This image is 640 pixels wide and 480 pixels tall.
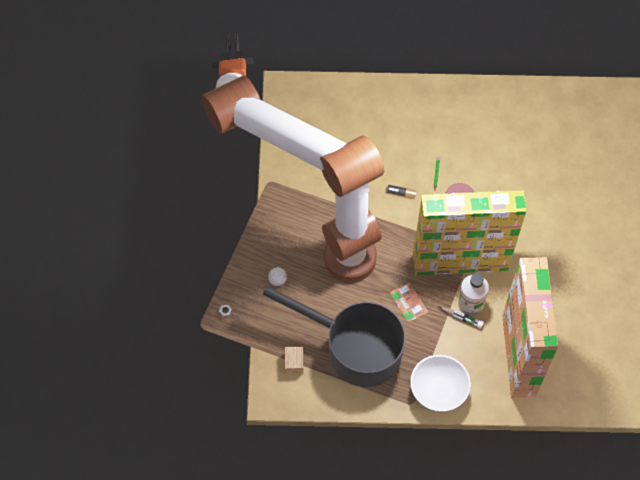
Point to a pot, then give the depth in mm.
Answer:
(358, 339), 2893 mm

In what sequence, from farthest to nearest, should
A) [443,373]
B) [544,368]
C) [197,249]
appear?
1. [197,249]
2. [443,373]
3. [544,368]

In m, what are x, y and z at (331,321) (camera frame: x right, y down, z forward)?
(0.026, 0.181, 2.814)

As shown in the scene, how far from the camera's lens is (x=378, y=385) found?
2846 millimetres

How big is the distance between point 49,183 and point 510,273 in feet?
5.202

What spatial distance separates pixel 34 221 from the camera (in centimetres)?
382.2

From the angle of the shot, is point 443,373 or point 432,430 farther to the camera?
point 432,430

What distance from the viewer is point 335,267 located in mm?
2942

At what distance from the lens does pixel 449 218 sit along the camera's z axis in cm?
272.9

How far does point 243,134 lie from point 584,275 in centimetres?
137.6

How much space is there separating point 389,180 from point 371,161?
1.645 ft

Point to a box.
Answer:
(529, 327)

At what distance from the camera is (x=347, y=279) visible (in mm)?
2947

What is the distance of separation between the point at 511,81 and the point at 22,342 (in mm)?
1569

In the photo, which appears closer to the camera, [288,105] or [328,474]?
[288,105]

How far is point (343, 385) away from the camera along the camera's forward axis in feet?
9.337

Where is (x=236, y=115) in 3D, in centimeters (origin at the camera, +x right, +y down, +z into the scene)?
(-17.9, -26.8, 272.3)

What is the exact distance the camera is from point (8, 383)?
3583mm

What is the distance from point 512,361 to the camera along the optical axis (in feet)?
9.187
